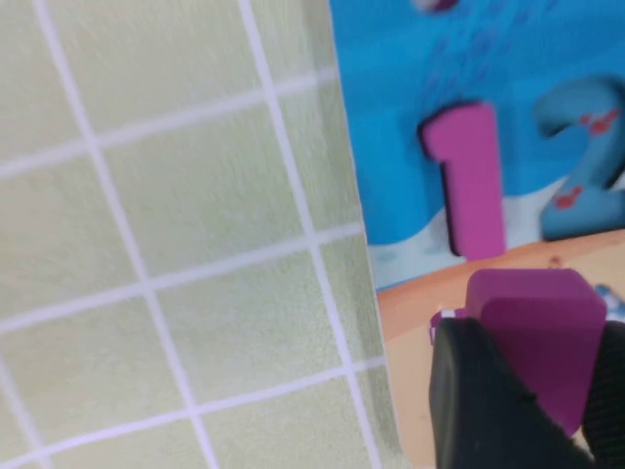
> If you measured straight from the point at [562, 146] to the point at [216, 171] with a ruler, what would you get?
approx. 91 mm
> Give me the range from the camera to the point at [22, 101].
approx. 158 mm
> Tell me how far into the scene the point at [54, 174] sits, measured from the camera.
approx. 162 mm
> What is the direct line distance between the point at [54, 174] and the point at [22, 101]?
approx. 20 mm
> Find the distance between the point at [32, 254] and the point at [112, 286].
approx. 24 mm
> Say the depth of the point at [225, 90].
approx. 156 mm
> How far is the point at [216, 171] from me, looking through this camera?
approx. 161 mm
